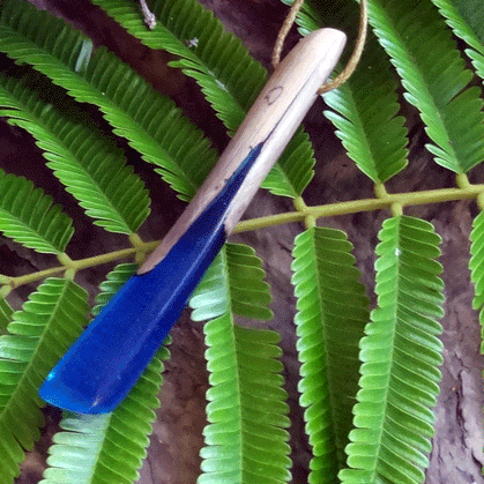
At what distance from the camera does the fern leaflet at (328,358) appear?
5.6 in
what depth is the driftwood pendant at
5.6 in
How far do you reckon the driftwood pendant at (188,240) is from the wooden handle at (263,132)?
0.9 in
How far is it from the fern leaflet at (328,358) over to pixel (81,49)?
2.8 in
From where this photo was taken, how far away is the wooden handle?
5.8 in
